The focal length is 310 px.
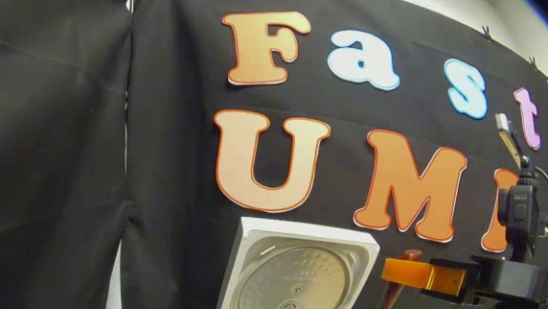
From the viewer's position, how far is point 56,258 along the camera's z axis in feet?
1.743

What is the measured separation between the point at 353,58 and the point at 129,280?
3.677 feet

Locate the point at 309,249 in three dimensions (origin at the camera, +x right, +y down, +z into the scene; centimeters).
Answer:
(6.0, 15.3, 44.2)

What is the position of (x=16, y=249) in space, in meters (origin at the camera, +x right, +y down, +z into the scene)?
(-0.475, 0.194, 0.397)

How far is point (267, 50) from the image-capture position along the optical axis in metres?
0.972

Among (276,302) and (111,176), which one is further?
(111,176)

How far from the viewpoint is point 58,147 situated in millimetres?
548

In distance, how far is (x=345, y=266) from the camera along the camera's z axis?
0.468 metres

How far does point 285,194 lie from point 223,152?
0.759 feet

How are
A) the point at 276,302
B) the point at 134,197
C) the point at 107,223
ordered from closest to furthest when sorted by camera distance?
the point at 276,302, the point at 107,223, the point at 134,197

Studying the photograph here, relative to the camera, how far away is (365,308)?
81.1 centimetres

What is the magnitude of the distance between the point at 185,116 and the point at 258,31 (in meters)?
0.426

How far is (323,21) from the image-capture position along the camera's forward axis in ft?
3.253

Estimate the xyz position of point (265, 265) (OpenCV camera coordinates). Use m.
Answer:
(-0.005, 0.180, 0.425)

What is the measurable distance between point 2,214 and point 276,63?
88.7cm

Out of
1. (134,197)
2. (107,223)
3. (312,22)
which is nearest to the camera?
(107,223)

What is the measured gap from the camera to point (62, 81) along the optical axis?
553 millimetres

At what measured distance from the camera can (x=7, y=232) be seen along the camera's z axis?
1.224ft

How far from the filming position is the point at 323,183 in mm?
886

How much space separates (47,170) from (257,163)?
572 mm

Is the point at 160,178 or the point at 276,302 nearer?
the point at 276,302

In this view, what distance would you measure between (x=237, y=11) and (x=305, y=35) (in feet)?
0.831

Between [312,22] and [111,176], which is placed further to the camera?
[312,22]
